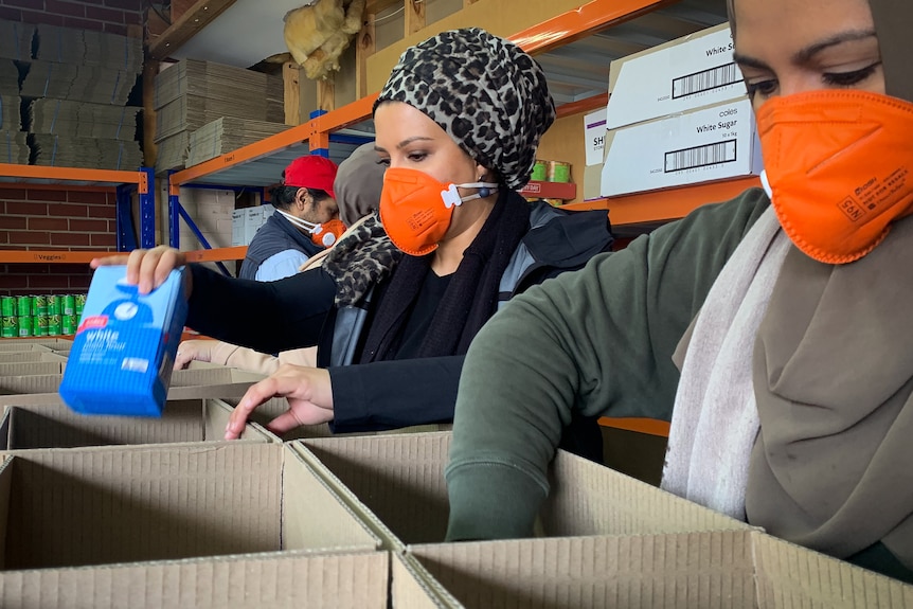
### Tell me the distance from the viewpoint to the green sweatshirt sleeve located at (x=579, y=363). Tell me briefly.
Estimated at 1.4 metres.

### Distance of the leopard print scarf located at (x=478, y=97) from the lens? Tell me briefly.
Roughly 1.8 metres.

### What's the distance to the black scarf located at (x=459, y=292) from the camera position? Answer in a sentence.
It's about 1.8 metres away.

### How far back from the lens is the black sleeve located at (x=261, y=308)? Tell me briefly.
About 1.9 metres.

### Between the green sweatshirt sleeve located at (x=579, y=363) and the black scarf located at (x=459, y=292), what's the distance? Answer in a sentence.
They're about 0.4 metres apart.

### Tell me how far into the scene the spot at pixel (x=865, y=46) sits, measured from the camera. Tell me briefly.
About 1.2 metres.

